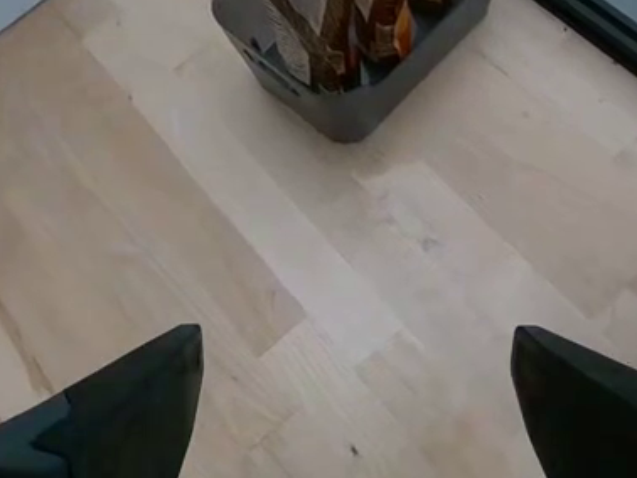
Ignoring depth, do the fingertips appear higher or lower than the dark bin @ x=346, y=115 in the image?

lower

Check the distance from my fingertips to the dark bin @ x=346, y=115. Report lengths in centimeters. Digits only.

29.3

